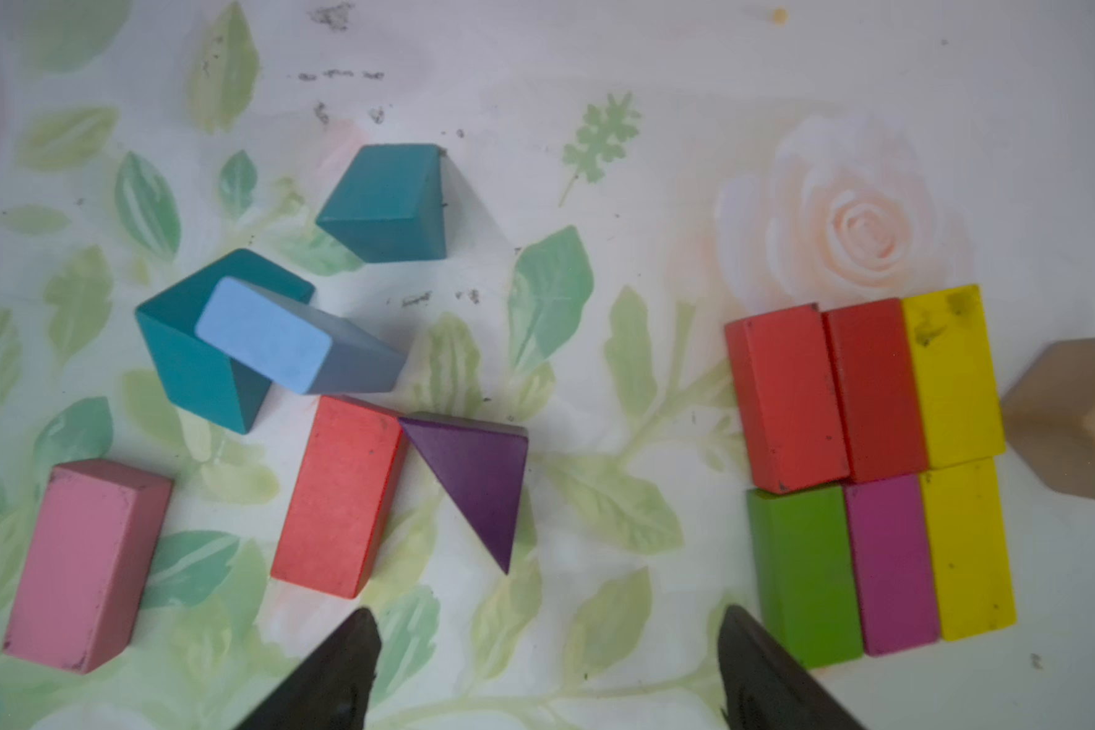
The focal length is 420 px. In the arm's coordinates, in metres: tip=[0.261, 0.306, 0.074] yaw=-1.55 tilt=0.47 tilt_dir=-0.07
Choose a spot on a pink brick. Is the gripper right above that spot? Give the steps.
Pink brick: pixel (82, 564)
Where the gripper would land: (541, 531)
Error right in the picture: about -0.151 m
Error up in the picture: about -0.005 m
Picture right, in the arm's axes = (cos(yaw), sin(yaw)) = (cos(-1.55), sin(-1.55)) = (0.021, -1.000)
Picture up, in the arm's axes = (-sin(yaw), cos(yaw)) = (1.000, 0.021)
Move = error right * picture right + error up * picture up = -0.151 * (0.021, -1.000) + (-0.005) * (1.000, 0.021) = (-0.008, 0.151) m
Target = tip + move = (0.261, 0.306) + (-0.008, 0.151) = (0.253, 0.457) m
Length of the move = sqrt((-0.008)^2 + 0.151^2) = 0.151 m
Lined up (within 0.02 m)? 0.151 >= 0.02, so no
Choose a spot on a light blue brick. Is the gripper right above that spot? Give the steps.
Light blue brick: pixel (265, 335)
Where the gripper would land: (541, 531)
Error right in the picture: about -0.066 m
Error up in the picture: about 0.060 m
Picture right, in the arm's axes = (cos(yaw), sin(yaw)) = (cos(-1.55), sin(-1.55)) = (0.021, -1.000)
Picture up, in the arm's axes = (-sin(yaw), cos(yaw)) = (1.000, 0.021)
Move = error right * picture right + error up * picture up = -0.066 * (0.021, -1.000) + 0.060 * (1.000, 0.021) = (0.059, 0.067) m
Target = tip + move = (0.261, 0.306) + (0.059, 0.067) = (0.320, 0.373) m
Length of the move = sqrt(0.059^2 + 0.067^2) = 0.089 m
Lined up (within 0.02 m)? 0.089 >= 0.02, so no
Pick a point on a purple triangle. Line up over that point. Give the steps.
Purple triangle: pixel (478, 474)
Where the gripper would land: (541, 531)
Error right in the picture: about -0.020 m
Error up in the picture: about 0.025 m
Picture right, in the arm's axes = (cos(yaw), sin(yaw)) = (cos(-1.55), sin(-1.55)) = (0.021, -1.000)
Picture up, in the arm's axes = (-sin(yaw), cos(yaw)) = (1.000, 0.021)
Move = error right * picture right + error up * picture up = -0.020 * (0.021, -1.000) + 0.025 * (1.000, 0.021) = (0.025, 0.021) m
Target = tip + move = (0.261, 0.306) + (0.025, 0.021) = (0.286, 0.327) m
Length of the move = sqrt(0.025^2 + 0.021^2) = 0.033 m
Lined up before the move (within 0.02 m)? 0.033 >= 0.02, so no
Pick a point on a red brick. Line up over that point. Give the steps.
Red brick: pixel (339, 496)
Where the gripper would land: (541, 531)
Error right in the picture: about -0.069 m
Error up in the picture: about 0.015 m
Picture right, in the arm's axes = (cos(yaw), sin(yaw)) = (cos(-1.55), sin(-1.55)) = (0.021, -1.000)
Picture up, in the arm's axes = (-sin(yaw), cos(yaw)) = (1.000, 0.021)
Move = error right * picture right + error up * picture up = -0.069 * (0.021, -1.000) + 0.015 * (1.000, 0.021) = (0.014, 0.069) m
Target = tip + move = (0.261, 0.306) + (0.014, 0.069) = (0.275, 0.375) m
Length of the move = sqrt(0.014^2 + 0.069^2) = 0.070 m
Lined up before the move (within 0.02 m)? 0.070 >= 0.02, so no
